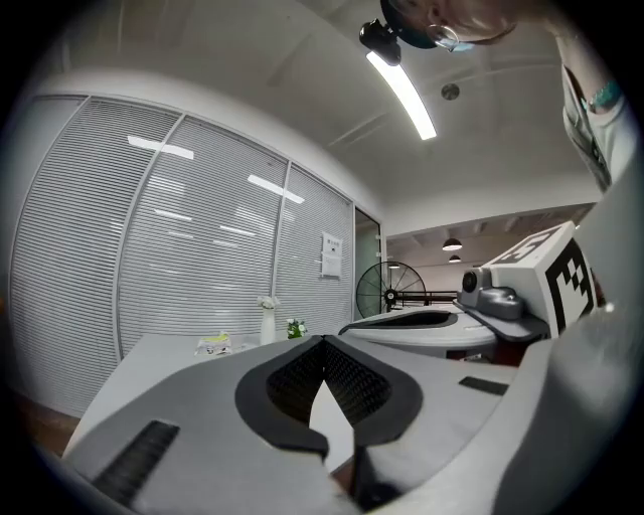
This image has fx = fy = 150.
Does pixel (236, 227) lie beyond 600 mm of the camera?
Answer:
Yes.
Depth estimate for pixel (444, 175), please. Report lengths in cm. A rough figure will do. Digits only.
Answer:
211
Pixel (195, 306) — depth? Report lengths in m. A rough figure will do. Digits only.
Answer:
0.82
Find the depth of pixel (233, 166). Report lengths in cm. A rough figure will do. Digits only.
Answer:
108
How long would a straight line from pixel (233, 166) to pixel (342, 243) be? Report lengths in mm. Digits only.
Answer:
1490
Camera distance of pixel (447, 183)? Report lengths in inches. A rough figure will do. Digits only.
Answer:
82
